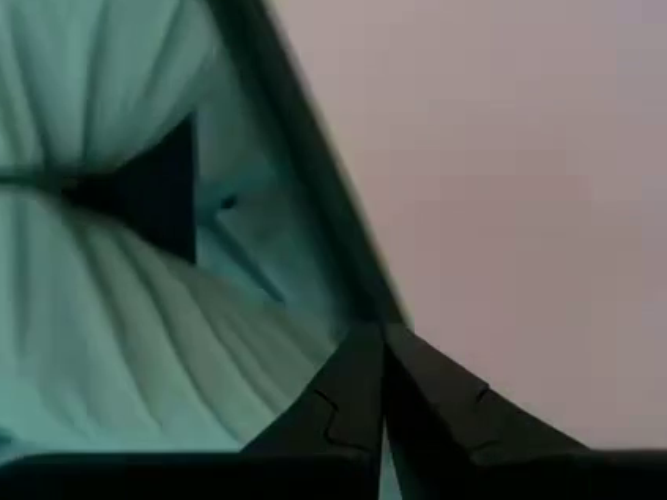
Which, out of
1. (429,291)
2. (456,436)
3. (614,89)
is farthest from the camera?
(429,291)

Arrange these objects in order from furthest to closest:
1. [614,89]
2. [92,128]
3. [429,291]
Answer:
[92,128]
[429,291]
[614,89]

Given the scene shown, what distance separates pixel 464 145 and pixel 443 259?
32 mm

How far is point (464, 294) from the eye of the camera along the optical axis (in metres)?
0.14

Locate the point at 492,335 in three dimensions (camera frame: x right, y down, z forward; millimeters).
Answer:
(45, 24, 143)

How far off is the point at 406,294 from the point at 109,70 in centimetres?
12.1

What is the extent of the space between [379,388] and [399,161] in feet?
0.28

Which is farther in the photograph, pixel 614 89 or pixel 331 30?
pixel 331 30

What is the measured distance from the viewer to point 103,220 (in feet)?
0.59

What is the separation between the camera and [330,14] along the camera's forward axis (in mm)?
148

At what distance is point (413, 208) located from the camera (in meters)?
0.15

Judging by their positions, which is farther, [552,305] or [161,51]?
[161,51]

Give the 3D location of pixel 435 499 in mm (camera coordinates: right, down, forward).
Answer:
(14, 34, 68)

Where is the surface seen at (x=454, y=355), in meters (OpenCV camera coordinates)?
(0.035, 0.031, 0.148)

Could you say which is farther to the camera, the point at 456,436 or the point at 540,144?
the point at 540,144

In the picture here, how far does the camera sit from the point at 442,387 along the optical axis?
7.3cm

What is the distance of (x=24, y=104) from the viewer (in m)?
0.18

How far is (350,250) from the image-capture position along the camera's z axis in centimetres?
14.6

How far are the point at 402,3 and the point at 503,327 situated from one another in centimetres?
9.3

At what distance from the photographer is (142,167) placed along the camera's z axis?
0.17 m

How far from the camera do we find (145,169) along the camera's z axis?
0.569 feet

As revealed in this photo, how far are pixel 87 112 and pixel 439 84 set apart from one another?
0.12 m

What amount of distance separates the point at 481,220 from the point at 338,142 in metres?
0.05
